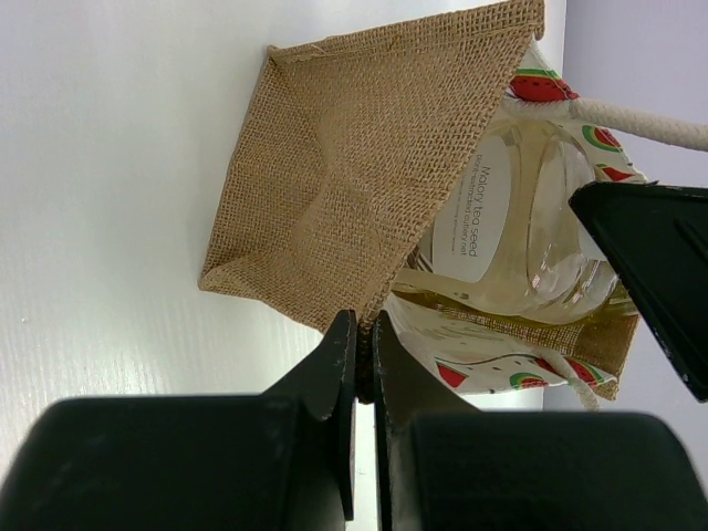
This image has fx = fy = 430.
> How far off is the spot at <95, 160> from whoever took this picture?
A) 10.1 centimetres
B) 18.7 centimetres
B
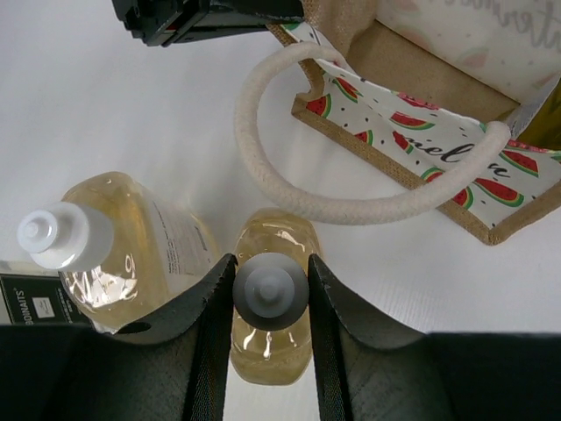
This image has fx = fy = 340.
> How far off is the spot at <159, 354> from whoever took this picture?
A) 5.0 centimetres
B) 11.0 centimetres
A
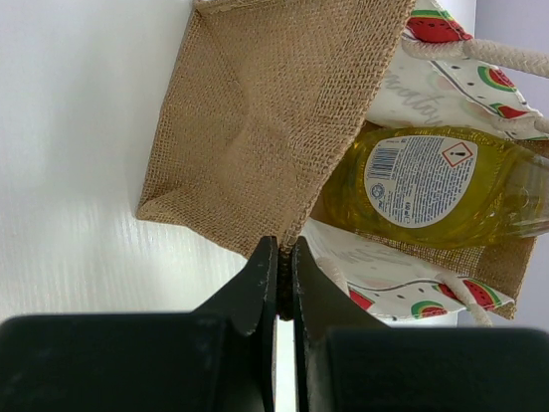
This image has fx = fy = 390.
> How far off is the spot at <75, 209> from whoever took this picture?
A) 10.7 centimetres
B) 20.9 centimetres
B
